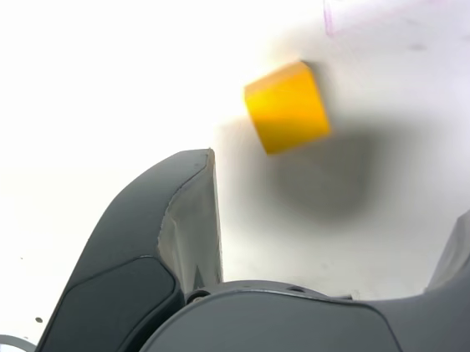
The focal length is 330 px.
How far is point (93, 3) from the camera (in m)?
0.209
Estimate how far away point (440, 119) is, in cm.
21.5
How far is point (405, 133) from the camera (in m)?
0.222
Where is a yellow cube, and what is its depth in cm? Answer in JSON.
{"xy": [284, 106], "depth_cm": 18.3}
